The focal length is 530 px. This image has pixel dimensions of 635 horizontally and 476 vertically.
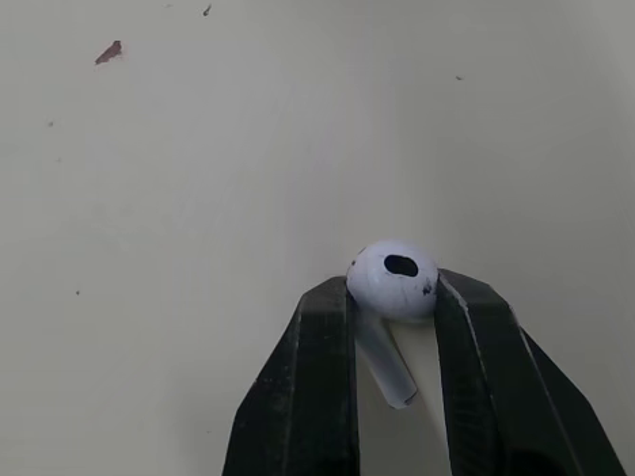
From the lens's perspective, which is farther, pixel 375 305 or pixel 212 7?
pixel 212 7

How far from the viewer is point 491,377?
6.6cm

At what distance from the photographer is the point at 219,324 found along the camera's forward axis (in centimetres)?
10.5

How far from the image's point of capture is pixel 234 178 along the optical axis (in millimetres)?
109

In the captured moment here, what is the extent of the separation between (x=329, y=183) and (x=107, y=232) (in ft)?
0.15

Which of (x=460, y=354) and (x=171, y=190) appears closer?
(x=460, y=354)

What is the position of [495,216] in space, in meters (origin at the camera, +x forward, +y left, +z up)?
(0.104, -0.036, 0.004)

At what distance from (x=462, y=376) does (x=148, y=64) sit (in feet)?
0.30

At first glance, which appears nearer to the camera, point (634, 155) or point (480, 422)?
point (480, 422)

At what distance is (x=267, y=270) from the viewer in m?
0.11

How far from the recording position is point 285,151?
0.11m

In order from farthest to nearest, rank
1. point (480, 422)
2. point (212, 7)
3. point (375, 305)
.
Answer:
point (212, 7) → point (375, 305) → point (480, 422)

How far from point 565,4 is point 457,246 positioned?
5.8cm

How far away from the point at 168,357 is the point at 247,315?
0.056 ft

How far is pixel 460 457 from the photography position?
0.07m

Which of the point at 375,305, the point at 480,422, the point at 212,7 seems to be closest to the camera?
the point at 480,422

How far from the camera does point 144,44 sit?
0.12 meters

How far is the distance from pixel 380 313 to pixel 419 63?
0.05 meters

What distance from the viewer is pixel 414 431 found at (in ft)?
0.32

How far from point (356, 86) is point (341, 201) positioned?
25 mm

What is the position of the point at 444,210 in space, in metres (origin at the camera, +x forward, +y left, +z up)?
(0.105, -0.025, 0.005)

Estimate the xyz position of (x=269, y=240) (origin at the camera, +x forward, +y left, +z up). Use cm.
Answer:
(10.7, 1.0, -0.1)

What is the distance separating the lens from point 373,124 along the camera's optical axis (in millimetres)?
109
